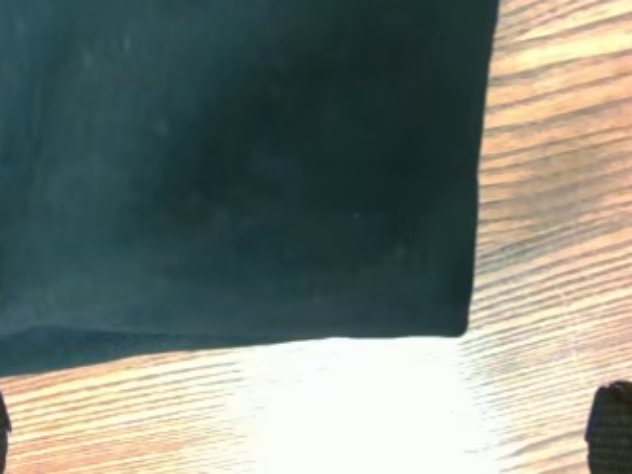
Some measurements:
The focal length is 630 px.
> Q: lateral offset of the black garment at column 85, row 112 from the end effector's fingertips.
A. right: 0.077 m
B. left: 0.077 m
B
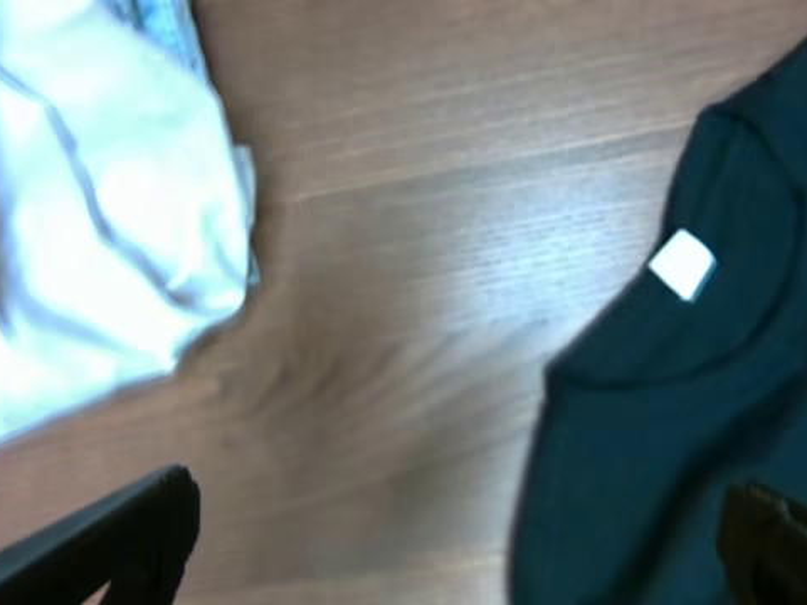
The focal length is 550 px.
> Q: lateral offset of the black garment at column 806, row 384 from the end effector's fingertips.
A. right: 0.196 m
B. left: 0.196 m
A
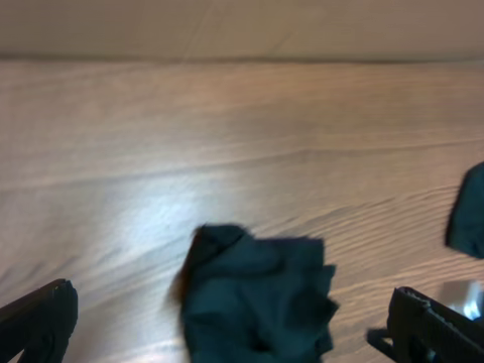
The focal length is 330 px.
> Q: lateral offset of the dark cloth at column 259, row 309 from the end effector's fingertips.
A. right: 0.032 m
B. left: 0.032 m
A
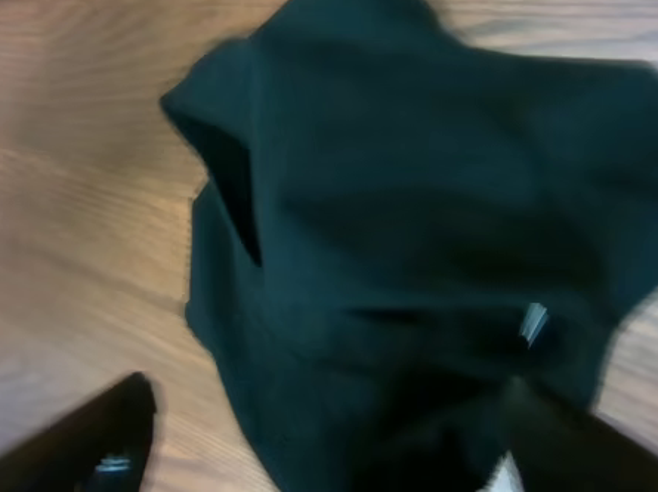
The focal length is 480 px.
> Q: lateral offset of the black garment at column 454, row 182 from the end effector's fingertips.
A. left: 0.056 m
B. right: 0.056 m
B
